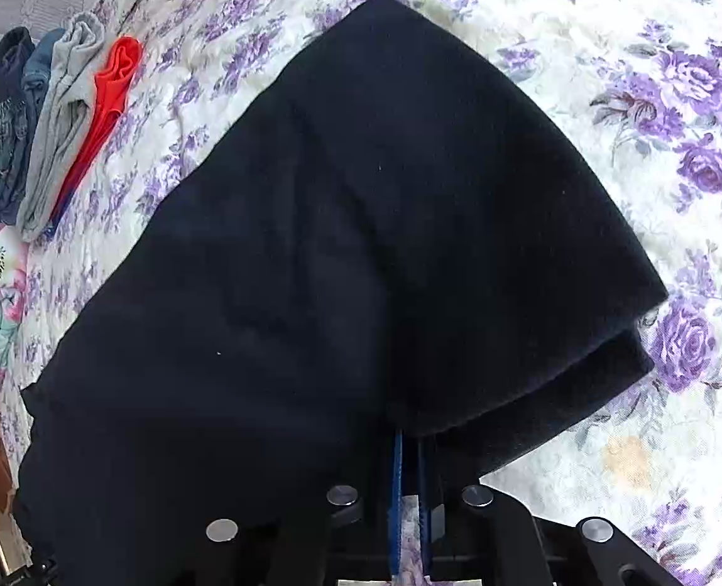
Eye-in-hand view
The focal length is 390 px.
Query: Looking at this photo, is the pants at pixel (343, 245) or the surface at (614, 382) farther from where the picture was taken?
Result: My answer is the pants at pixel (343, 245).
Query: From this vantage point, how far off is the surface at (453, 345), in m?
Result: It's about 0.106 meters away.
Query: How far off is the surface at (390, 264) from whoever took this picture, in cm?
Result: I'd say 12.0 centimeters.
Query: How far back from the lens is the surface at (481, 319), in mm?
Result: Maybe 102 millimeters.
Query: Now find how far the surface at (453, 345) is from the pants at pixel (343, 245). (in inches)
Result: Looks like 1.9 inches.
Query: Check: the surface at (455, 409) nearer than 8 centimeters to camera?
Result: no
